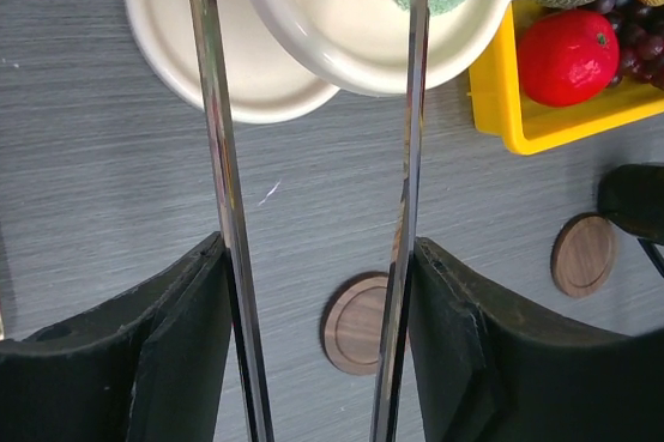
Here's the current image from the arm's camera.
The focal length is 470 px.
Query: If the camera panned right, would the black mug's distance from the centre of the view grow?
(1) yes
(2) no
Result: 2
Query: A vertical line starts at the photo's centre and slides sideways. To cross the wooden coaster located at (x=584, y=255) before reaching a side edge, which way should it slide, right or left?
(1) left
(2) right
Result: 2
Query: If the goal is to get the wooden coaster located at (x=584, y=255) nearer the photo's vertical midline, should I tap its right or left side?
(1) left
(2) right
Result: 2
